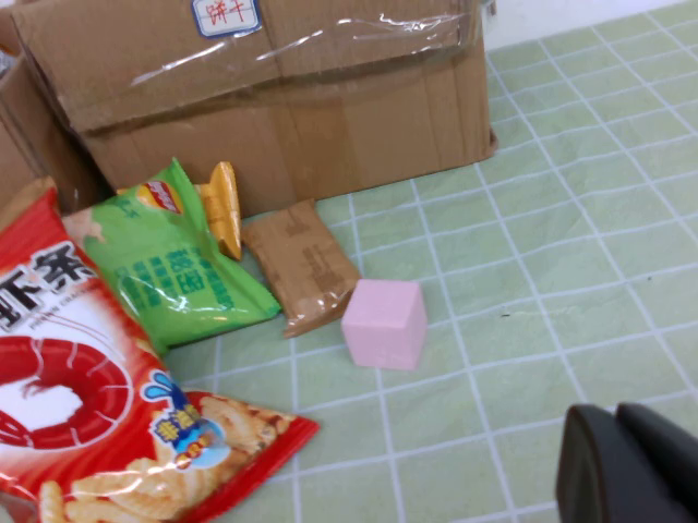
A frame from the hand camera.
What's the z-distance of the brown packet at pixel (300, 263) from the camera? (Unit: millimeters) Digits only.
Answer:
440
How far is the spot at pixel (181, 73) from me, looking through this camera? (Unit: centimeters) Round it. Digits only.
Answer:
43
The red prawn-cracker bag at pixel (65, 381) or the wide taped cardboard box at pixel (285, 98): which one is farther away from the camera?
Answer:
wide taped cardboard box
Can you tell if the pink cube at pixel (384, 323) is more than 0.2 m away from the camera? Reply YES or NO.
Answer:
YES
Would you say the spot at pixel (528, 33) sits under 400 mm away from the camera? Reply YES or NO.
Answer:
NO
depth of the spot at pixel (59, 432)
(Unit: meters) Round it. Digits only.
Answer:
0.29
